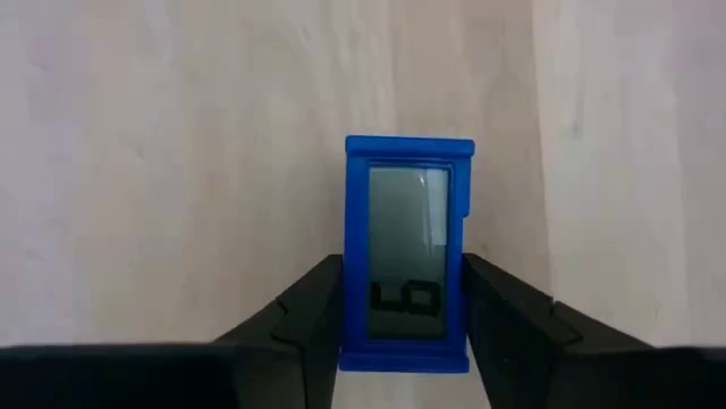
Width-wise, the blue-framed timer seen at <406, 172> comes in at 3 centimetres.
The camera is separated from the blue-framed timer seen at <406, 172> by 10 centimetres.
